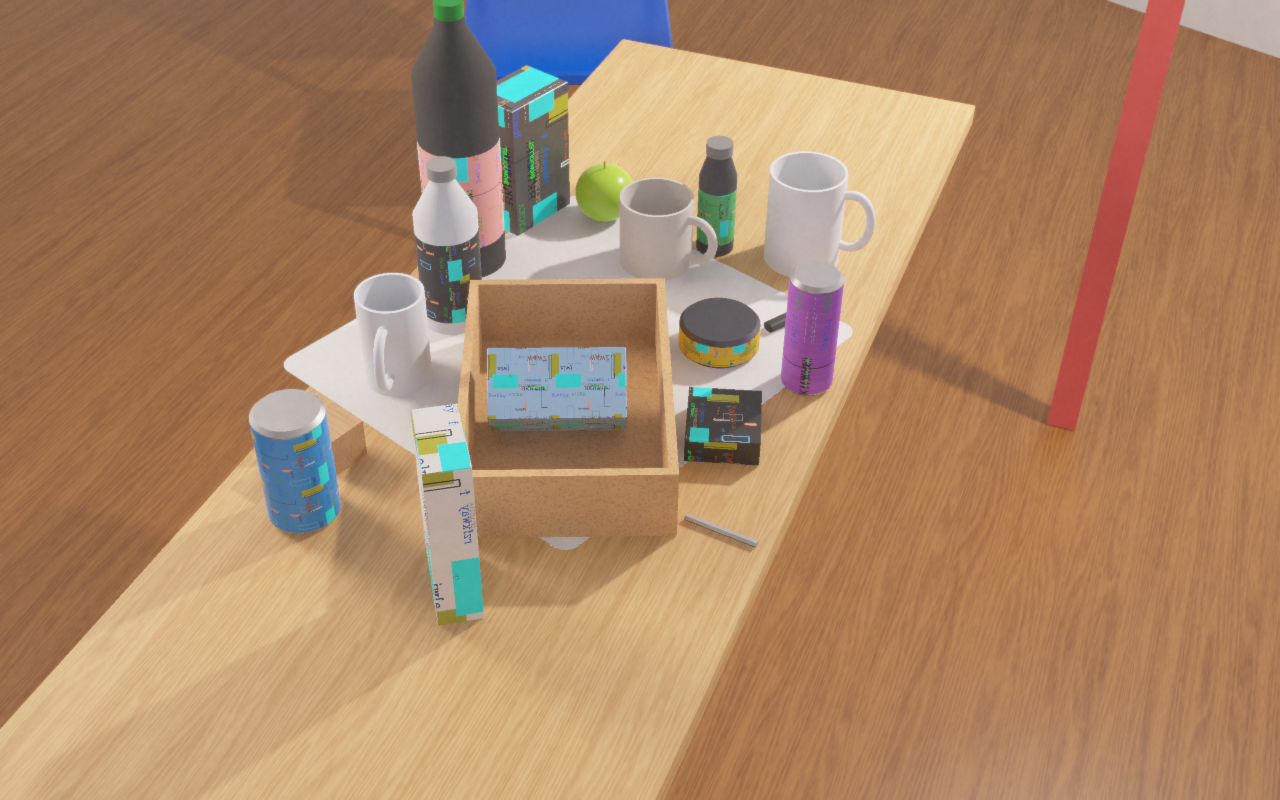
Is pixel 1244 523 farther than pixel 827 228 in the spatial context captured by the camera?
Yes

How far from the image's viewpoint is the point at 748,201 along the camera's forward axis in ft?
5.935

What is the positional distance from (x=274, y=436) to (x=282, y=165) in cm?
246.6

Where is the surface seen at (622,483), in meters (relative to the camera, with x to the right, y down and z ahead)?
(-0.015, 0.073, 1.324)

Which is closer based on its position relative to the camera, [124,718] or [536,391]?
[124,718]

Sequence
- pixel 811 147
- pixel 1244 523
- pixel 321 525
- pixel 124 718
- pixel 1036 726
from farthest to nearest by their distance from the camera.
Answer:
pixel 1244 523, pixel 1036 726, pixel 811 147, pixel 321 525, pixel 124 718

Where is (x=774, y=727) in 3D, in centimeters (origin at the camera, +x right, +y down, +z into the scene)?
(20.9, 50.8, 233.4)

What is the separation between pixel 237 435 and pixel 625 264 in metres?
1.403

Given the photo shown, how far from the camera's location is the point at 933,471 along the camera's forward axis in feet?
9.172

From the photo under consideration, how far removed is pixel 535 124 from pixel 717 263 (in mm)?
257

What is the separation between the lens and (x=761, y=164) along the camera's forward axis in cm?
187.6

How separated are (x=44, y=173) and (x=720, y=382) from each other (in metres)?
2.582

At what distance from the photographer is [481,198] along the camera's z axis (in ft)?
5.301

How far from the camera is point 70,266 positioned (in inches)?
129.08

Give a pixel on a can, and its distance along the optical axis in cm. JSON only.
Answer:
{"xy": [811, 327], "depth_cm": 146.4}

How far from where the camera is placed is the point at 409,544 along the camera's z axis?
1.355 m

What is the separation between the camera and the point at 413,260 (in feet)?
10.864

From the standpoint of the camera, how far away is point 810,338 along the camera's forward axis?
1473mm
